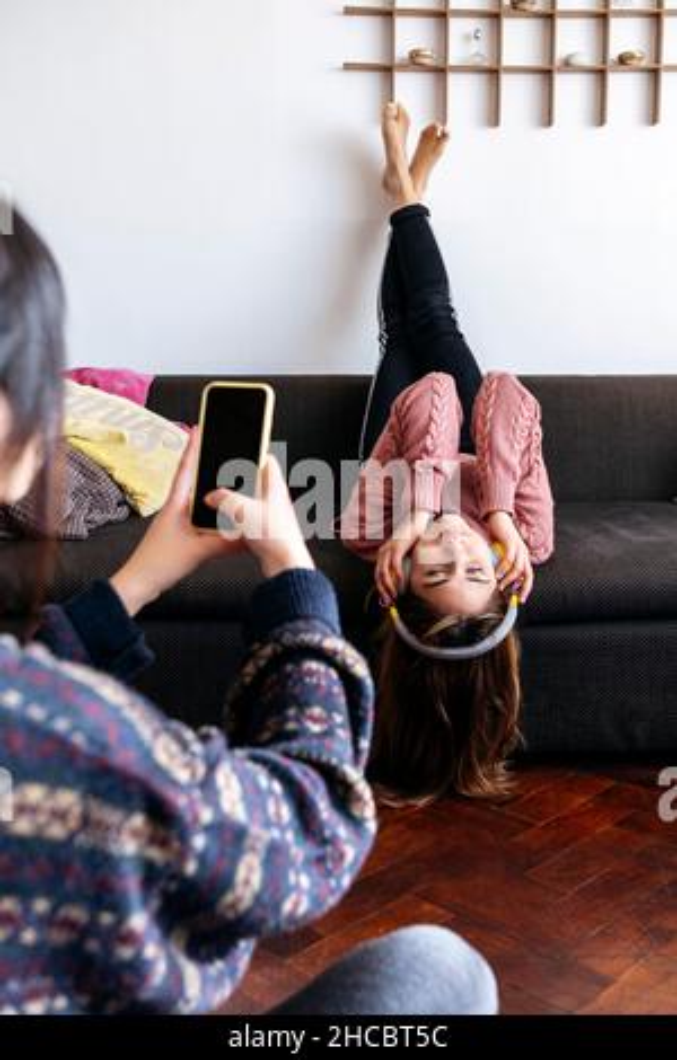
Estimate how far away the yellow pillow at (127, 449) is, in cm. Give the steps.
Edges: (64, 401), (181, 458)
Real size ≈ 29.3 cm
Apparent size = √((181 - 64)² + (458 - 401)²) = 130 px
Focal length ≈ 1020 px
Distance from the camera = focal length × real size / apparent size = 1020 × 29.3 / 130 = 229.9 cm
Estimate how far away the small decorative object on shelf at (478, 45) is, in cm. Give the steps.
Edges: (477, 25), (477, 65)
Real size ≈ 10.4 cm
Apparent size = 65 - 25 = 40 px
Distance from the camera = focal length × real size / apparent size = 1020 × 10.4 / 40 = 265.2 cm
